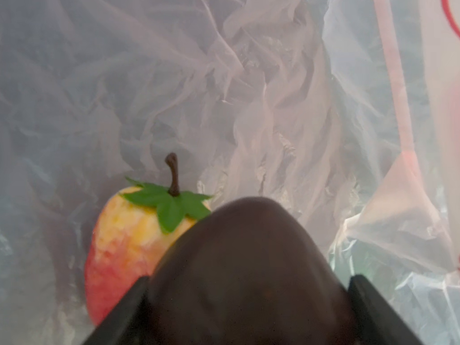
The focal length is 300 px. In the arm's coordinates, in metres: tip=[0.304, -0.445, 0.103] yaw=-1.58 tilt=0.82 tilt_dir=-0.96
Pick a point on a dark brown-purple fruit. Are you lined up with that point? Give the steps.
Dark brown-purple fruit: at (252, 312)
Where the gripper would land if lowered straight down: (248, 302)
Error right in the picture ≈ -0.012 m
Error up in the picture ≈ 0.009 m (as if seen from straight overhead; perspective puts the point's pixel below the landing spot)
Picture right, in the arm's axes = (cos(yaw), sin(yaw)) = (cos(-1.58), sin(-1.58)) = (-0.009, -1.000)
Picture up, in the arm's axes = (-sin(yaw), cos(yaw)) = (1.000, -0.009)
Move = error right × picture right + error up × picture up = -0.012 × (-0.009, -1.000) + 0.009 × (1.000, -0.009) = (0.009, 0.012) m
New position = tip + move = (0.304, -0.445) + (0.009, 0.012) = (0.313, -0.433) m
Distance to move = √(0.009² + 0.012²) = 0.015 m
Lined up (within 0.02 m)? 0.015 < 0.02, so yes
